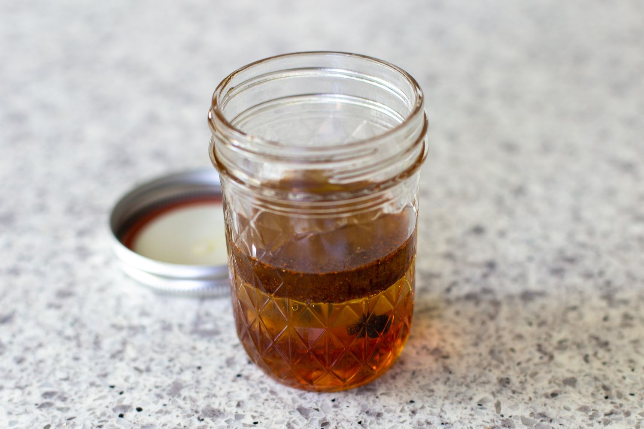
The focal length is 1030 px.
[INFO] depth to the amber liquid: 33cm.
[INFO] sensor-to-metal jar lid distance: 44cm.
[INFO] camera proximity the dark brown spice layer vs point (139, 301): The dark brown spice layer.
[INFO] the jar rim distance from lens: 30cm.
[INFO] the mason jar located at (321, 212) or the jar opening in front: The mason jar.
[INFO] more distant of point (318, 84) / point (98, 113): Point (98, 113).
